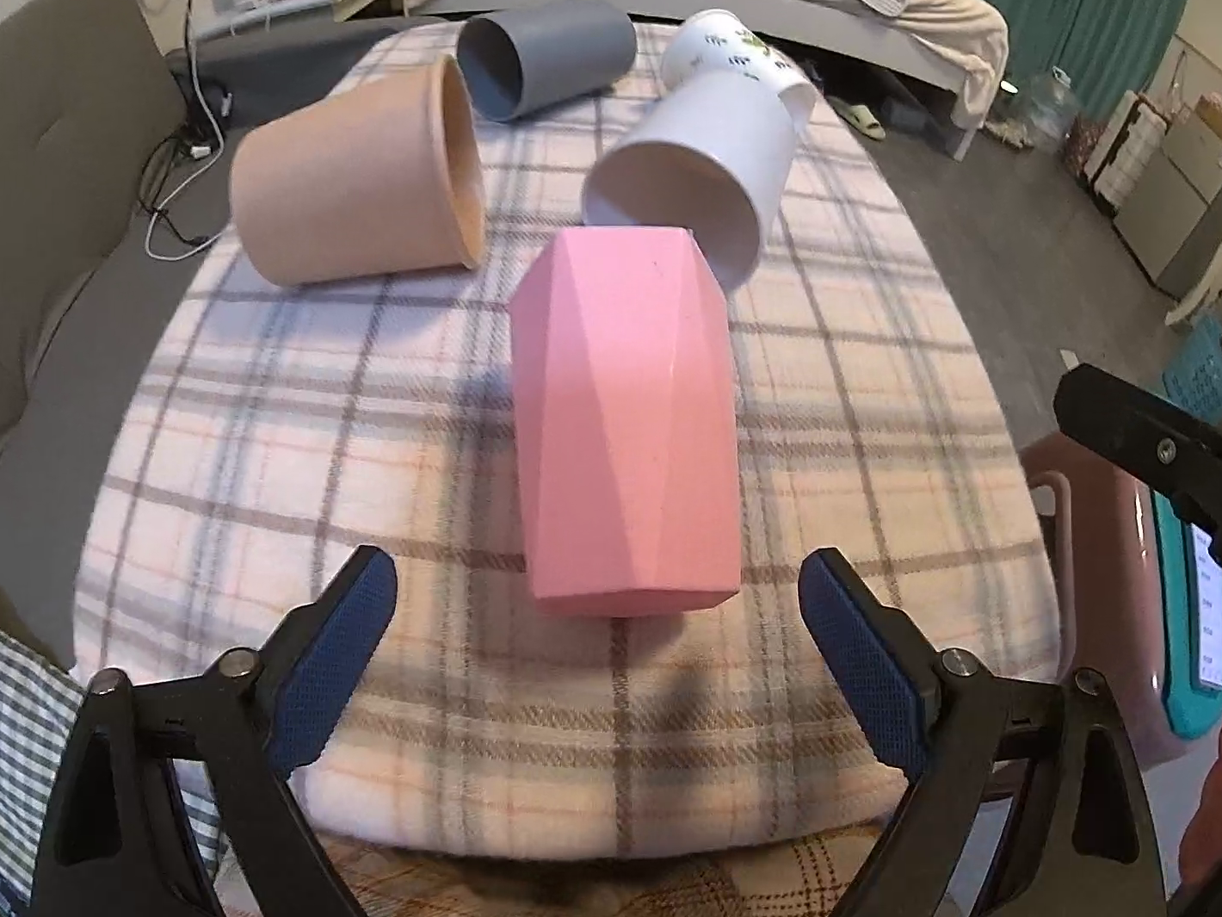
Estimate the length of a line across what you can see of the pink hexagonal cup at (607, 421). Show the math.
True size ≈ 5.3 cm
Endpoints: (515, 427), (733, 415)
Apparent size = √((733 − 515)² + (427 − 415)²) = 218 px
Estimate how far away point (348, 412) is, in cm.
17.3
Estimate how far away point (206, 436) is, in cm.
16.3
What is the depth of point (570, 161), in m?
0.264
